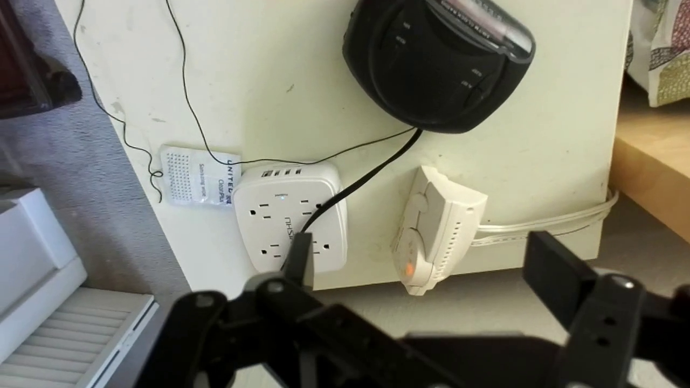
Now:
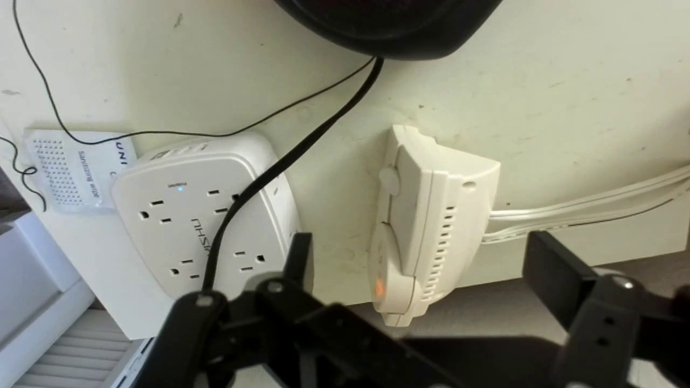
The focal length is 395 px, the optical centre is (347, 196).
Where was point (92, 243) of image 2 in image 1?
[190, 228]
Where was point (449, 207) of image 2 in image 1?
[458, 222]
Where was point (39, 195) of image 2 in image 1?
[158, 191]
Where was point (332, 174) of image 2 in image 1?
[375, 193]
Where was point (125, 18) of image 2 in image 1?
[255, 83]
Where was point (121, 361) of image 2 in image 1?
[115, 336]
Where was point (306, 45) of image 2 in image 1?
[372, 112]
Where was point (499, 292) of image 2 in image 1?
[476, 280]
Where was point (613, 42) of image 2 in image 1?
[559, 129]
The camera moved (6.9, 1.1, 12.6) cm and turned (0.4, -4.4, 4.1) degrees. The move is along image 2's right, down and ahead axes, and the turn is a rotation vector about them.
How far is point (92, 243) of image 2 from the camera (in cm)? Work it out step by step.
Same point in image 1: (190, 228)
Lens distortion: small
Corrected for the turn = (190, 228) rotated by (-0.4, 4.4, -4.1) degrees = (227, 240)
Shift in x = 227 − 92 = 135 px
Pixels from centre = 227 − 347 = -120 px
Depth = (focal length × move right − pixels from centre × move ahead) ÷ shift = (395 × 6.9 − (-120) × 12.6) ÷ 135 = (2725.5 − (-1512)) ÷ 135 = 4237.5 ÷ 135 = 31.4 cm
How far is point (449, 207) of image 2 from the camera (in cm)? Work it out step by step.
Same point in image 1: (458, 222)
Lens distortion: small
Corrected for the turn = (458, 222) rotated by (-0.4, 4.4, -4.1) degrees = (493, 216)
Shift in x = 493 − 449 = 44 px
Pixels from centre = 493 − 347 = 146 px
Depth = (focal length × move right − pixels from centre × move ahead) ÷ shift = (395 × 6.9 − 146 × 12.6) ÷ 44 = (2725.5 − 1839.6) ÷ 44 = 885.9 ÷ 44 = 20.1 cm
